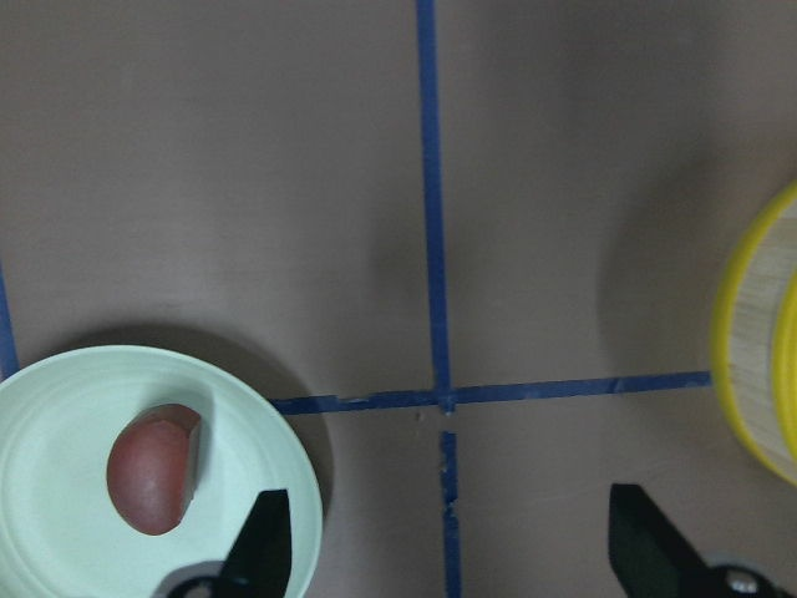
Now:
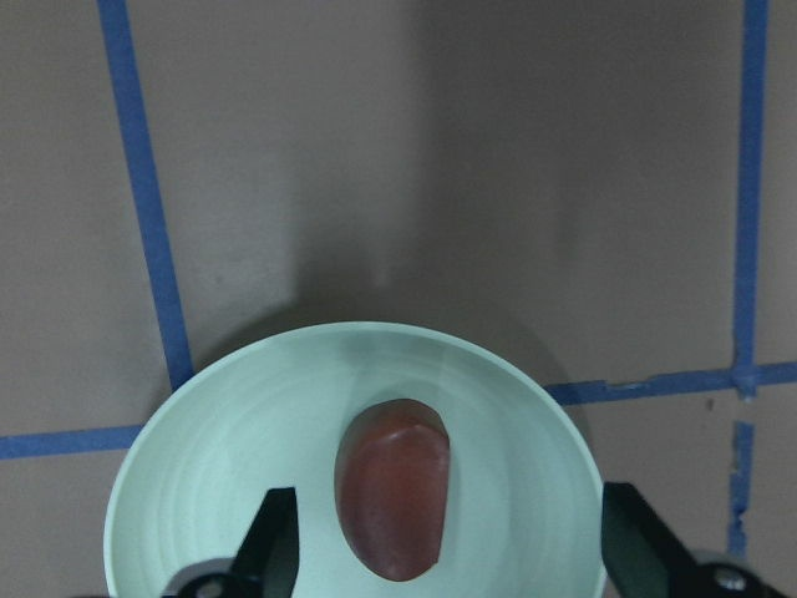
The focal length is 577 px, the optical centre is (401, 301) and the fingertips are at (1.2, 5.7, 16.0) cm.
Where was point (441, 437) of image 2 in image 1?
[182, 431]
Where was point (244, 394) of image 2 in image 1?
[54, 394]
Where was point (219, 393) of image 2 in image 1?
[32, 392]
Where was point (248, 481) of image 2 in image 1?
[60, 462]
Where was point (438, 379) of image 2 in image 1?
[203, 391]
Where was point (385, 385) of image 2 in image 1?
[164, 393]
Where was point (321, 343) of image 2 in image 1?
[107, 359]
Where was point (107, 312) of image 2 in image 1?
out of view
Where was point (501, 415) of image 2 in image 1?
[249, 419]
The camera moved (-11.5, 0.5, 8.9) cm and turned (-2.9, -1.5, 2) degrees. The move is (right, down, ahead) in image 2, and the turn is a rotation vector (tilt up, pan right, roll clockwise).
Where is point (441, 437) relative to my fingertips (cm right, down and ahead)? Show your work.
In image 1: (182, 431)
Lens distortion: small
With the camera's turn undone = (182, 431) rotated by (2.9, 1.5, -2) degrees = (205, 407)
Disparity in x = 205 - 441 = -236 px
Pixels from centre = 205 - 401 = -196 px
Depth = (focal length * move right - pixels from centre * move ahead) / disparity = (577 * (-11.5) - (-196) * 8.9) / (-236) = (-6635.5 - (-1744.4)) / (-236) = -4891.1 / (-236) = 20.7 cm
Right of the camera = (x - centre x) * depth / focal length = (441 - 401) * 20.7 / 577 = 1.4 cm
Down from the camera = (y - centre y) * depth / focal length = (437 - 301) * 20.7 / 577 = 4.9 cm
Offset = (right, down, depth) - fingertips = (1.4, 4.9, 20.7) - (1.2, 5.7, 16.0) = (0.2, -0.8, 4.7) cm
If I closed now, would that point be between the fingertips? no
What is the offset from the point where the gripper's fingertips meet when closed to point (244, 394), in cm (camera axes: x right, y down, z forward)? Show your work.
In image 1: (54, 394)
Lens distortion: small
With the camera's turn undone = (54, 394) rotated by (2.9, 1.5, -2) degrees = (80, 375)
Disparity in x = 80 - 244 = -164 px
Pixels from centre = 80 - 401 = -321 px
Depth = (focal length * move right - pixels from centre * move ahead) / disparity = (577 * (-11.5) - (-321) * 8.9) / (-164) = (-6635.5 - (-2856.9)) / (-164) = -3778.6 / (-164) = 23.0 cm
Right of the camera = (x - centre x) * depth / focal length = (244 - 401) * 23.0 / 577 = -6.3 cm
Down from the camera = (y - centre y) * depth / focal length = (394 - 301) * 23.0 / 577 = 3.7 cm
Offset = (right, down, depth) - fingertips = (-6.3, 3.7, 23.0) - (1.2, 5.7, 16.0) = (-7.5, -2.0, 7.0) cm
If I closed now, would that point be between the fingertips? no
